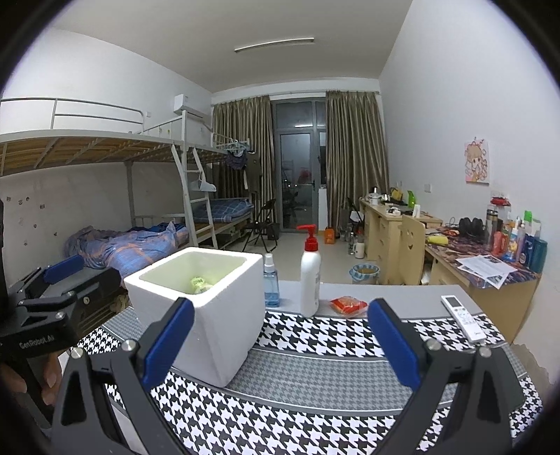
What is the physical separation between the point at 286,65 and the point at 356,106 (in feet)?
4.806

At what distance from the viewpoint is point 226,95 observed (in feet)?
12.100

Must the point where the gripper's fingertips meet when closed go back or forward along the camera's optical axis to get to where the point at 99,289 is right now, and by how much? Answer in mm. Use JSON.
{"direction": "back", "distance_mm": 24}

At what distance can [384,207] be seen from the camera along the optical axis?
89.31 inches

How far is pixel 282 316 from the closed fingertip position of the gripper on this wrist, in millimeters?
355

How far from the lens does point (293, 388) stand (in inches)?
10.43

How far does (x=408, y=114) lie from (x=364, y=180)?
5.203 feet

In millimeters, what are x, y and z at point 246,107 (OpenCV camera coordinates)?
(-668, -2570, 3635)

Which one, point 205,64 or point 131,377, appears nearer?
point 131,377

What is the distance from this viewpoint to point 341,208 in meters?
3.690

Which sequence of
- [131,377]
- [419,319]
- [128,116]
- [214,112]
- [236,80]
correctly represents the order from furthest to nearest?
1. [214,112]
2. [236,80]
3. [128,116]
4. [419,319]
5. [131,377]

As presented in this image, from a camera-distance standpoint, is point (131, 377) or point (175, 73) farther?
point (175, 73)

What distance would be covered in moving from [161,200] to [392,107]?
12.669 feet

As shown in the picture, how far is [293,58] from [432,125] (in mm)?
2496

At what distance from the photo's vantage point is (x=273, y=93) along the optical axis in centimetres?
350.5

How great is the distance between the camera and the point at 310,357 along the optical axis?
32.9cm

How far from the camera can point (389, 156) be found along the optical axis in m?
3.183

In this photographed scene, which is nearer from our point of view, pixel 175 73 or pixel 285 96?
pixel 175 73

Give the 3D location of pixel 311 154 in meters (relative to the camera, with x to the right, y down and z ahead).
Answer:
(0.591, -1.578, 3.796)

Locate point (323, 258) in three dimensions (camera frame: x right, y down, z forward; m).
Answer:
(0.589, 0.263, 2.852)

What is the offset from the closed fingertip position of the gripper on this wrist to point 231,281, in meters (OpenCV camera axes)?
(-0.065, 0.021, 0.147)

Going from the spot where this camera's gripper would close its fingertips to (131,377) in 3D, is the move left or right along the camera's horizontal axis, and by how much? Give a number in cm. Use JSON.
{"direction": "left", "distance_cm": 5.1}

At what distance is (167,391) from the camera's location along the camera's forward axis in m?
0.236

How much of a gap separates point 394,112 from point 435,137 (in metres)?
1.477

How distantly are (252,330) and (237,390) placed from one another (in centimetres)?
11.3

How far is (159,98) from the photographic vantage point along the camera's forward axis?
7.854ft

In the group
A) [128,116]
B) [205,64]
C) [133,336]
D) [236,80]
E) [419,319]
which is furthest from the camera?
[236,80]
